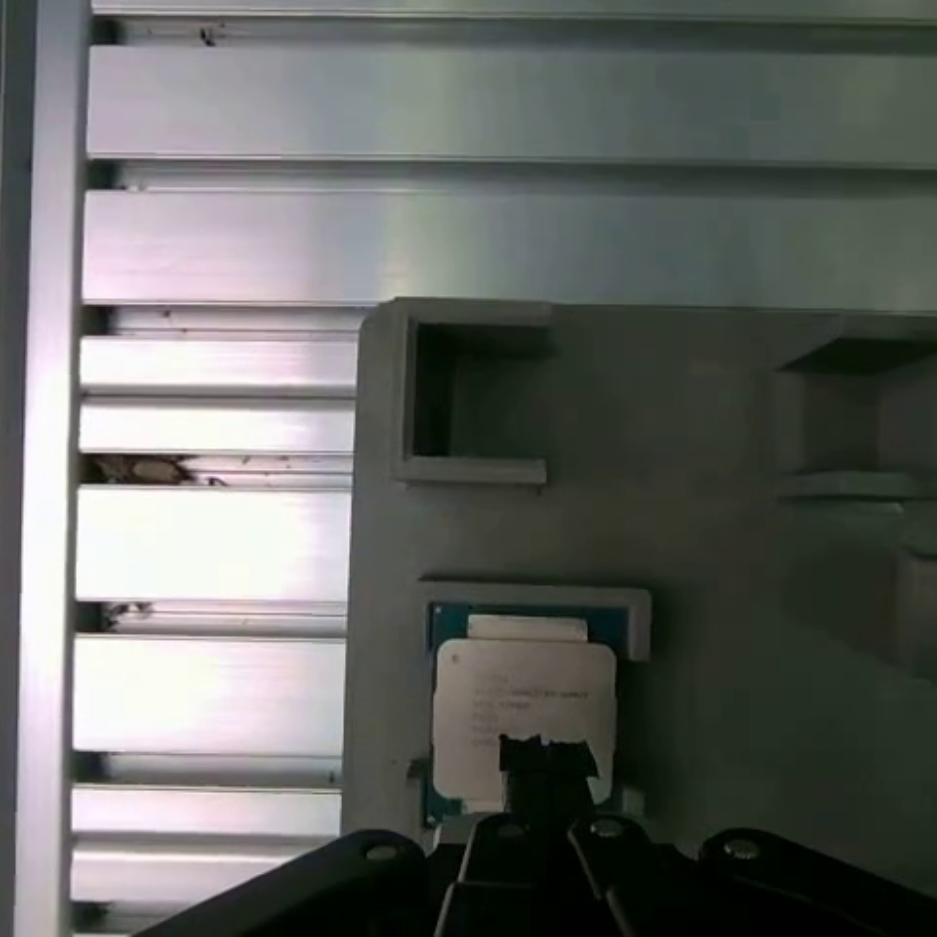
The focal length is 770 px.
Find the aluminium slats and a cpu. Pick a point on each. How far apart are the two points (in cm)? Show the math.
Aluminium slats: at (217, 537), depth ≈ 20.4 cm
Cpu: at (524, 686), depth ≈ 18.2 cm
Offset across the image ≈ 8.7 cm
Depth offset = 20.4 - 18.2 = 2.2 cm
Straight-line distance = √(offset across the image² + depth offset²) = √(8.7² + 2.2²) = 9.0 cm
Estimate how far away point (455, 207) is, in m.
0.205
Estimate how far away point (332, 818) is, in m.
0.203
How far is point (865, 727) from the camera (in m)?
0.197
